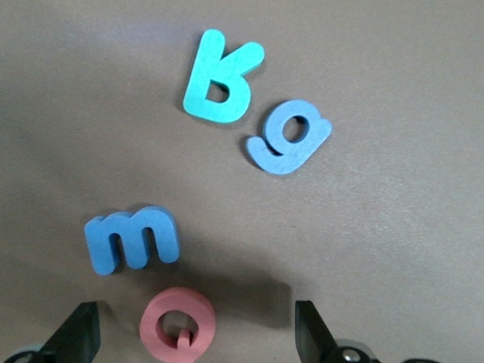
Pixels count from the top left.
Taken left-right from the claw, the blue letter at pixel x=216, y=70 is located 0.4 in right.
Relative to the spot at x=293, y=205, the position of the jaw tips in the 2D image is lower.
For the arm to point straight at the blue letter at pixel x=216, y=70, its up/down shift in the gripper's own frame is 4.2 in up.
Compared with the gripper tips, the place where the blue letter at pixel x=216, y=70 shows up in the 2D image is higher.
